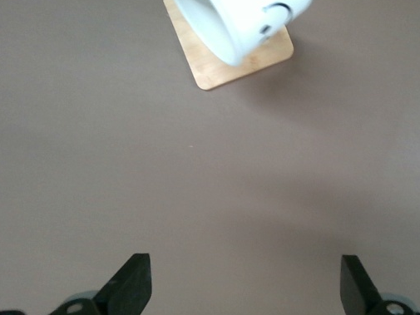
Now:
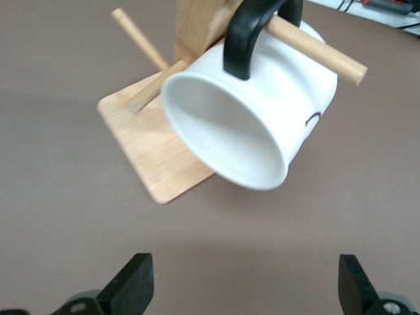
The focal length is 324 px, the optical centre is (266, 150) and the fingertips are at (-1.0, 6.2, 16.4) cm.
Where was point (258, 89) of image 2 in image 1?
out of view
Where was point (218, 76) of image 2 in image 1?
out of view
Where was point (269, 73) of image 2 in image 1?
out of view
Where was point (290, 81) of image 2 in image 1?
out of view
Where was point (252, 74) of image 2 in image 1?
out of view
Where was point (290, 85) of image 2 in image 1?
out of view
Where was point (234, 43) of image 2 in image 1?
out of view
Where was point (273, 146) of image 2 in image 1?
[230, 37]
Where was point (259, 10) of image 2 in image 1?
out of view
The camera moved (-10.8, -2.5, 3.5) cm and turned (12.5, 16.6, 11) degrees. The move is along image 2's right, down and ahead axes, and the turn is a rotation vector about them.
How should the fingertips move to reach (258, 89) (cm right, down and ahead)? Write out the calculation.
Match in image 1: out of view, so can't triangulate
Depth by eye ≈ 17.3 cm
Right of the camera = (x − centre x) × depth / focal length = (258 − 266) × 17.3 / 324 = -0.4 cm
Down from the camera = (y − centre y) × depth / focal length = (89 − 150) × 17.3 / 324 = -3.3 cm
From the fingertips = (right, down, depth) − fingertips = (-0.4, -3.3, 17.3) − (-1.0, 6.2, 16.4) = (0.6, -9.5, 0.9) cm
If I closed now, would that point be between the fingertips? no
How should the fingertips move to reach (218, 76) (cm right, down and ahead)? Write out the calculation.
Match in image 1: out of view, so can't triangulate
Depth by eye ≈ 17.0 cm
Right of the camera = (x − centre x) × depth / focal length = (218 − 266) × 17.0 / 324 = -2.5 cm
Down from the camera = (y − centre y) × depth / focal length = (76 − 150) × 17.0 / 324 = -3.9 cm
From the fingertips = (right, down, depth) − fingertips = (-2.5, -3.9, 17.0) − (-1.0, 6.2, 16.4) = (-1.5, -10.1, 0.6) cm
If I closed now, would that point be between the fingertips? no
